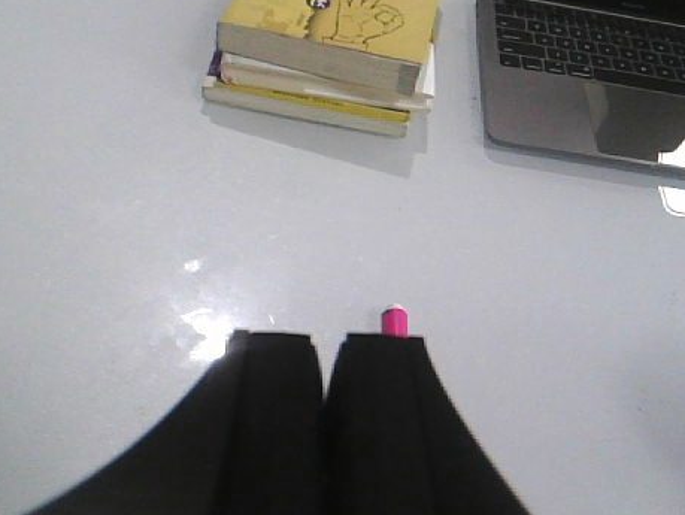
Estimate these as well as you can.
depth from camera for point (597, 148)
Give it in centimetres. 55.8 centimetres
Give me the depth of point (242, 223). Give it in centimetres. 47.3 centimetres
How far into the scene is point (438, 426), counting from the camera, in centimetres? 9.3 centimetres
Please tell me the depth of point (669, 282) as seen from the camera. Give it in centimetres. 50.1 centimetres
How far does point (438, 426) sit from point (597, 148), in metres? 0.510 metres
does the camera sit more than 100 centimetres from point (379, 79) No
